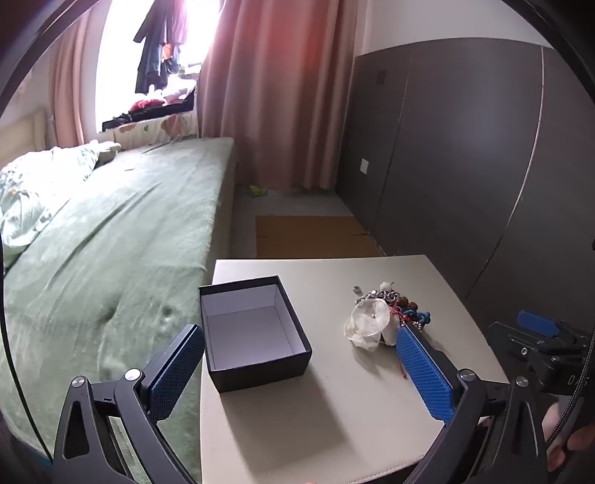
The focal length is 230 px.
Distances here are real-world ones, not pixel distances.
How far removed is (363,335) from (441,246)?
71.6cm

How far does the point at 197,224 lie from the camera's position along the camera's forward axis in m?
0.490

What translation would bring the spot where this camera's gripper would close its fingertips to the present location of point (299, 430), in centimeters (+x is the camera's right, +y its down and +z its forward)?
(0.0, 14.5, 6.0)

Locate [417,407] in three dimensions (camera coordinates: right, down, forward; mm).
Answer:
(146, 184, 211)

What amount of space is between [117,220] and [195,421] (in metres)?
0.553

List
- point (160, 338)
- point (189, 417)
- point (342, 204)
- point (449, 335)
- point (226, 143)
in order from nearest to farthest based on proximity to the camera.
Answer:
point (189, 417) → point (160, 338) → point (449, 335) → point (226, 143) → point (342, 204)

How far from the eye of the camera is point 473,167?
22.89 inches

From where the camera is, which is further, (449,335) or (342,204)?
(342,204)

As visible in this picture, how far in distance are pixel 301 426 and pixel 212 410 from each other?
96 millimetres

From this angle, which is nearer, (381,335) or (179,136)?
(381,335)

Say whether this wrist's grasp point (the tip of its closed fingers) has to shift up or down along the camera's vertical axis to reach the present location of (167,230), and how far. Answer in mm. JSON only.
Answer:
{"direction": "up", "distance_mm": 99}

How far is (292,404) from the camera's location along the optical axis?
0.707 feet

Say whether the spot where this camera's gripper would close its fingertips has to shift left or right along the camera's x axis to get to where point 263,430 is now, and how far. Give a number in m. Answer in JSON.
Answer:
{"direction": "left", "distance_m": 0.037}

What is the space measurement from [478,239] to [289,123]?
51.90 inches

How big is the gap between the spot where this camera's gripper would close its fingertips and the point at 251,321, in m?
0.184

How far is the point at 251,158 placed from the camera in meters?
1.517

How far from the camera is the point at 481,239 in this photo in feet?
1.927

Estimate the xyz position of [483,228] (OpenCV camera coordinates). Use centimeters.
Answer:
(61.3, -10.0, 57.3)

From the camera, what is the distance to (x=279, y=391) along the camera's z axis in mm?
226

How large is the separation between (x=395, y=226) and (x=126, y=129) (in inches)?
79.80

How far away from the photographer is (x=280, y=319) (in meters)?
0.301

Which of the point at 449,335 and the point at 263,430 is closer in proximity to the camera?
the point at 263,430

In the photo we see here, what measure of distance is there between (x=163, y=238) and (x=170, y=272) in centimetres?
12.1

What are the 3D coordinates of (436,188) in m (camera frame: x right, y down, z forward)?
(0.561, -0.285, 0.786)

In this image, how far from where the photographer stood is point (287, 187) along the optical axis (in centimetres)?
168.3

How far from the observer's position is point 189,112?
50.28 inches

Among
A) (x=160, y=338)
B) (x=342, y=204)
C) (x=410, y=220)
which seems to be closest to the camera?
(x=160, y=338)
